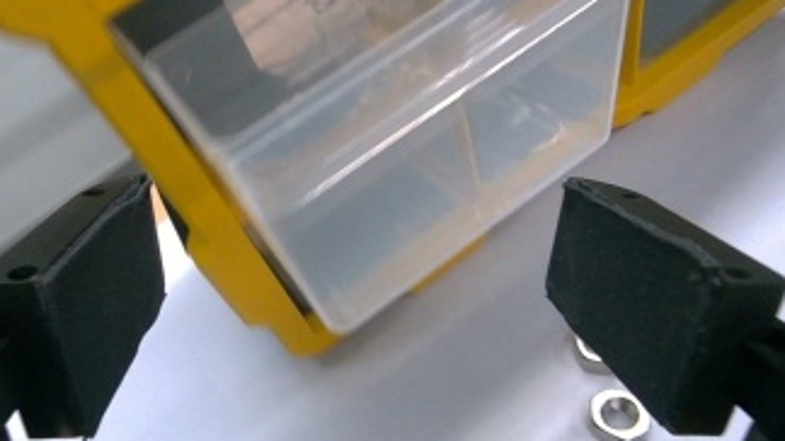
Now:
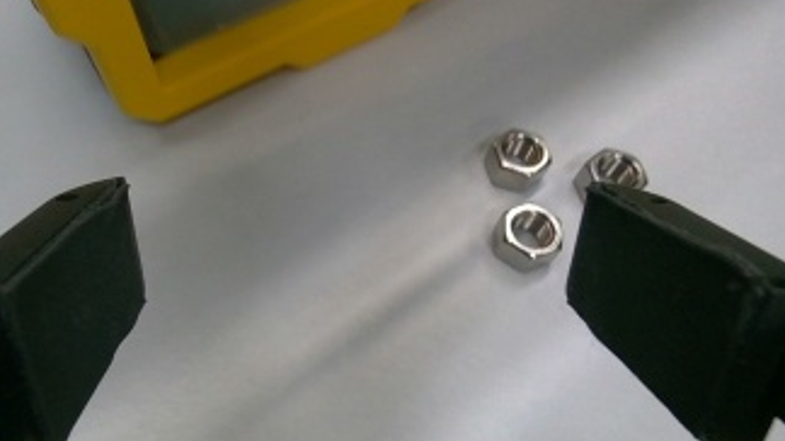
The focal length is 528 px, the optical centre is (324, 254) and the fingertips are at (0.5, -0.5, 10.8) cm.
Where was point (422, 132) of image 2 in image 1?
[515, 329]
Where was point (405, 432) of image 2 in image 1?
out of view
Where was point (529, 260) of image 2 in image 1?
out of view
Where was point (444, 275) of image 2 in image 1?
out of view
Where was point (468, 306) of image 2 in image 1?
out of view
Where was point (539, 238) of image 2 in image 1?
[630, 416]
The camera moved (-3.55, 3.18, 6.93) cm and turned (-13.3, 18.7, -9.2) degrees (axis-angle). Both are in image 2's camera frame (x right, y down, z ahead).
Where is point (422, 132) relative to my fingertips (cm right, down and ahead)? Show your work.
Same point in image 1: (515, 329)
Lens distortion: small
Corrected for the turn = (515, 329) rotated by (13.3, -18.7, 9.2) degrees = (330, 219)
Shift in x = 330 - 422 = -92 px
Pixels from centre = 330 - 324 = 6 px
Depth = (focal length × move right - pixels from centre × move ahead) / shift = (528 × (-3.55) - 6 × 6.93) / (-92) = (-1874.4 - 41.58) / (-92) = -1915.98 / (-92) = 20.8 cm
Right of the camera = (x - centre x) × depth / focal length = (422 - 324) × 20.8 / 528 = 3.9 cm
Down from the camera = (y - centre y) × depth / focal length = (132 - 254) × 20.8 / 528 = -4.8 cm
Offset = (right, down, depth) - fingertips = (3.9, -4.8, 20.8) - (0.5, -0.5, 10.8) = (3.4, -4.3, 10.0) cm
If I closed now, would that point be between the fingertips? no
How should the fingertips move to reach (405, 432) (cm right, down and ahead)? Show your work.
Same point in image 1: out of view, so can't triangulate
Estimated depth ≈ 16.3 cm
Right of the camera = (x - centre x) × depth / focal length = (405 - 324) × 16.3 / 528 = 2.5 cm
Down from the camera = (y - centre y) × depth / focal length = (432 - 254) × 16.3 / 528 = 5.5 cm
Offset = (right, down, depth) - fingertips = (2.5, 5.5, 16.3) - (0.5, -0.5, 10.8) = (2.0, 6.0, 5.5) cm
If I closed now, would that point be between the fingertips? no
